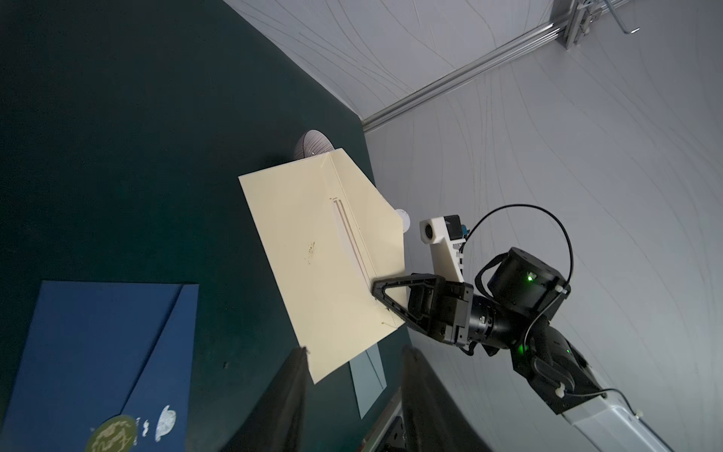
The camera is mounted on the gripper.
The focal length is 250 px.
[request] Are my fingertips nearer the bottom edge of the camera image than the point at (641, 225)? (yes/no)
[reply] Yes
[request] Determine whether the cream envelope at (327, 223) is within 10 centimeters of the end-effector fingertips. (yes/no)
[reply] No
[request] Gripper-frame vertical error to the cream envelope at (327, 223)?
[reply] Down by 4.7 centimeters
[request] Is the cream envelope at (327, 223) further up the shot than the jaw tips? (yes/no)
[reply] Yes
